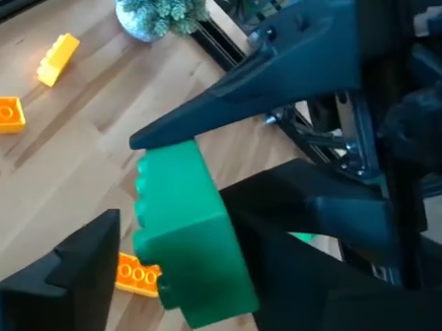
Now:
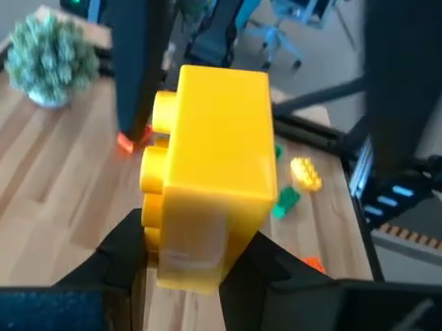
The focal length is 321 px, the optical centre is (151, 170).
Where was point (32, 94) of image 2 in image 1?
[128, 13]
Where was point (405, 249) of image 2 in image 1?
hidden
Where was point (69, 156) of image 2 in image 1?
[139, 96]
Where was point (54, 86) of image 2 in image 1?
[161, 17]
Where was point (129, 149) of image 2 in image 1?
hidden
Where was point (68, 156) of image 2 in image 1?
[138, 96]
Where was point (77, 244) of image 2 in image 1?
[124, 190]
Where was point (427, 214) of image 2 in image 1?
hidden
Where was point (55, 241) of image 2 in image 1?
[106, 178]
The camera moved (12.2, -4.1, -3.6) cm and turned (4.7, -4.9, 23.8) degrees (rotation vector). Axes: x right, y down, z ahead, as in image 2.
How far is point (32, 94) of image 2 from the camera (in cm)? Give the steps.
In image 1: (128, 13)
Lens distortion: small
With the camera's turn undone = (128, 13) rotated by (-4.7, 4.9, -23.8) degrees = (102, 61)
Disparity in x = 102 - 32 = 70 px
Pixels from centre = 102 - 151 = -49 px
Depth = (focal length * move right - pixels from centre * move ahead) / disparity = (321 * 12.2 - (-49) * (-3.6)) / 70 = (3916.2 - 176.4) / 70 = 3739.8 / 70 = 53.4 cm
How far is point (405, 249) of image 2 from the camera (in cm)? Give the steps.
In image 1: hidden, so can't triangulate
Depth ~ 181.5 cm
